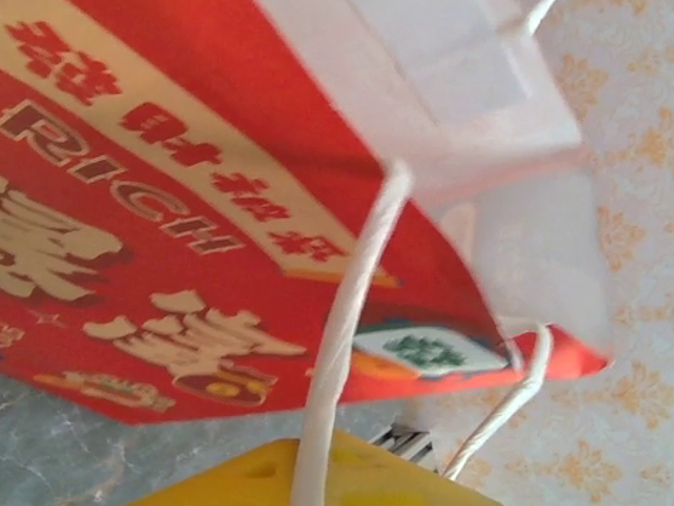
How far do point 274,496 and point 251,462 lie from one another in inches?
0.40

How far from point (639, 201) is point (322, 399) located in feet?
1.660

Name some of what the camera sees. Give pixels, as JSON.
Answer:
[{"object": "red bag", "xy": [70, 123]}]

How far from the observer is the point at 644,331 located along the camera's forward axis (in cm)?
50.7

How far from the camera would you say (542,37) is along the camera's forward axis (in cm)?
52.8

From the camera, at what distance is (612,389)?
0.526m

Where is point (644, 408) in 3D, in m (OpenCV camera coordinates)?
(0.274, 0.139, 0.513)

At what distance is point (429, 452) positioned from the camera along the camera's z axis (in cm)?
62.7

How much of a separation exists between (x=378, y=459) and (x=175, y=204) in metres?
0.072

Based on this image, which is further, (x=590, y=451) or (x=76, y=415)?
(x=590, y=451)

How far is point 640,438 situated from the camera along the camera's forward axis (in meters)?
0.517

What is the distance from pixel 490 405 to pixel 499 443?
0.040 meters

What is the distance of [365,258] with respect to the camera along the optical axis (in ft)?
0.266

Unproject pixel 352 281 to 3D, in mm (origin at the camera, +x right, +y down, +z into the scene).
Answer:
(2, 4, 80)

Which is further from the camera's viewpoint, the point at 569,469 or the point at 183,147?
the point at 569,469

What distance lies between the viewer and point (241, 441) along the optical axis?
407 millimetres

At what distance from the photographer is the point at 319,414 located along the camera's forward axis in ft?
0.234

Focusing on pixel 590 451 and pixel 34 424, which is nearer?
pixel 34 424
